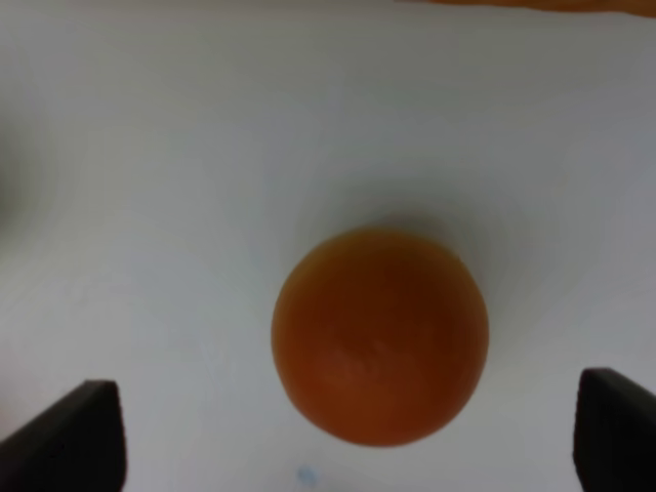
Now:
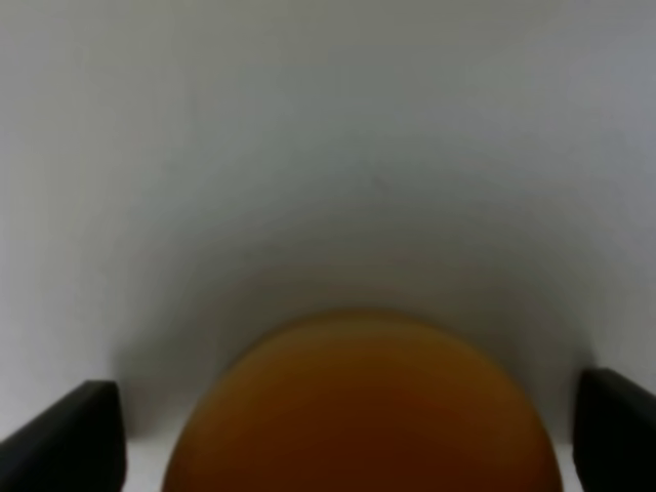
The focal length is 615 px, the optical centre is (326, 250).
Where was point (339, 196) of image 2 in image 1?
[408, 169]
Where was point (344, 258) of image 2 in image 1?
[401, 205]
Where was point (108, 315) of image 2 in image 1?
[259, 204]
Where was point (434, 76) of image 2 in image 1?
[476, 116]
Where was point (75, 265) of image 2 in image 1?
[250, 171]
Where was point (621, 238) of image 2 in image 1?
[559, 231]
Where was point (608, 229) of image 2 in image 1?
[552, 224]
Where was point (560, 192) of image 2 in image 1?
[530, 197]
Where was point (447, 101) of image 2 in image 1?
[480, 131]
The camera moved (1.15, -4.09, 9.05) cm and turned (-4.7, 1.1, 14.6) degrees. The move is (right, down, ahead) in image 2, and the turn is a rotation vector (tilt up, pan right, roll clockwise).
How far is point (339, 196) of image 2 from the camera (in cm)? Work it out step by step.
Same point in image 1: (408, 169)
Lens distortion: small
With the camera's turn undone = (408, 169) rotated by (4.7, -1.1, -14.6) degrees = (368, 101)
Disparity in y = 101 - 196 = -95 px
Pixels from centre = 101 - 250 = -149 px
Depth = (focal length · move down - pixels from centre · move ahead) / disparity = (615 · (-4.09) - (-149) · 9.05) / (-95) = (-2515.35 - (-1348.45)) / (-95) = -1166.9 / (-95) = 12.3 cm
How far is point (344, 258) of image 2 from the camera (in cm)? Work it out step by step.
Same point in image 1: (401, 205)
Lens distortion: small
With the camera's turn undone = (401, 205) rotated by (4.7, -1.1, -14.6) degrees = (370, 138)
Disparity in y = 138 - 258 = -120 px
Pixels from centre = 138 - 250 = -112 px
Depth = (focal length · move down - pixels from centre · move ahead) / disparity = (615 · (-4.09) - (-112) · 9.05) / (-120) = (-2515.35 - (-1013.6)) / (-120) = -1501.75 / (-120) = 12.5 cm
